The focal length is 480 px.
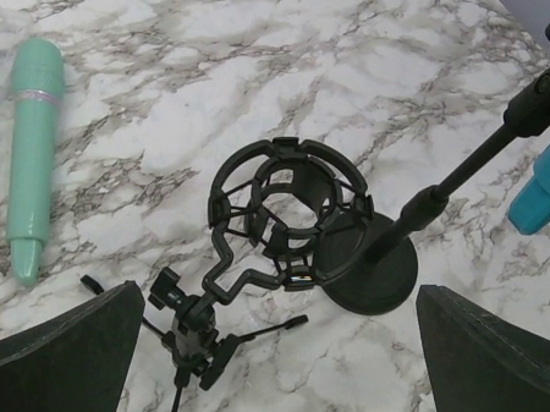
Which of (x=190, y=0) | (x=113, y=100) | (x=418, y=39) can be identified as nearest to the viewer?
(x=113, y=100)

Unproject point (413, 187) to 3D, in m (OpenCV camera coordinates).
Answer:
(0.158, -0.021, 0.538)

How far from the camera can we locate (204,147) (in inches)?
19.92

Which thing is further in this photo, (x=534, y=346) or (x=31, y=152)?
(x=31, y=152)

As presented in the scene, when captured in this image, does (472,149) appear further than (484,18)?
No

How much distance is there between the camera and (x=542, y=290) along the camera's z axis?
1.683 feet

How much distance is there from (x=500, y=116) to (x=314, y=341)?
399 millimetres

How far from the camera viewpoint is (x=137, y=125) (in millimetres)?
502

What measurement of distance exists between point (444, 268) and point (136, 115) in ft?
1.181

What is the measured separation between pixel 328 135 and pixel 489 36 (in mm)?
330

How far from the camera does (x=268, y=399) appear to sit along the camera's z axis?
40.6cm

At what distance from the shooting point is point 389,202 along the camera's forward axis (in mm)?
523

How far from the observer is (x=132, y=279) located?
1.413 feet

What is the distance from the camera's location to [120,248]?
1.445ft

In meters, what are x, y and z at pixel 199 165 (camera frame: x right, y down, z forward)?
(-0.076, -0.040, 0.495)

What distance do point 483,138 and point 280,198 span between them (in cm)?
28.6

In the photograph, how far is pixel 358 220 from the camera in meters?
0.285
